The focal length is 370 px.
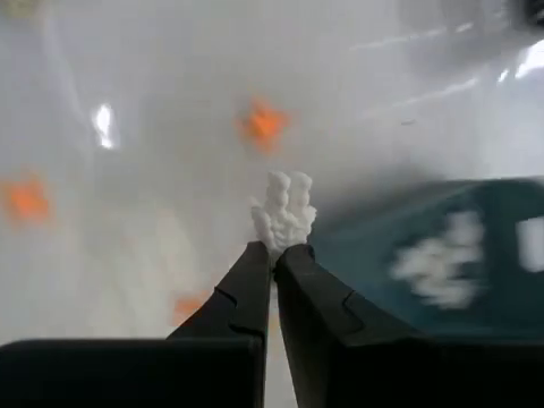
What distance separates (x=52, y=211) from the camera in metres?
0.191

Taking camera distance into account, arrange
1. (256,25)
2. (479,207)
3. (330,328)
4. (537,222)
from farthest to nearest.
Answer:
(479,207), (537,222), (256,25), (330,328)

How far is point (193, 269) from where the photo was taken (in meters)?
0.219

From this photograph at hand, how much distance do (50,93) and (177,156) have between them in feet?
0.236

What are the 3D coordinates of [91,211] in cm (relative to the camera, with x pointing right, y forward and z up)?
(-10.0, 19.7, -0.4)

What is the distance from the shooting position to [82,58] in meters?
0.181

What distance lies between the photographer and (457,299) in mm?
255

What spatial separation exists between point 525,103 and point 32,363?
0.306 meters

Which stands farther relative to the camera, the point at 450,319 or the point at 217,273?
the point at 450,319

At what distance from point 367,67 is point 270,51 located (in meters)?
0.060

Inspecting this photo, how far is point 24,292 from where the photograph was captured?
19.5 cm

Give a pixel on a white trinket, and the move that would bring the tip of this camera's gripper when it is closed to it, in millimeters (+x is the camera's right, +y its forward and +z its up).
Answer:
(281, 212), offset (0, -5, 16)

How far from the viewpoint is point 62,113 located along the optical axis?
18.4 cm

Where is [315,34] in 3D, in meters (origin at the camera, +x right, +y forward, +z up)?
(0.024, 0.211, 0.097)

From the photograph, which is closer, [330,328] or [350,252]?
[330,328]

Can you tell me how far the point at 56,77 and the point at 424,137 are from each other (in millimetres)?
218

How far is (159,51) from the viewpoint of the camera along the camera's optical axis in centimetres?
19.1

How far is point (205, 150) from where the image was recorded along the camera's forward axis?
0.679ft
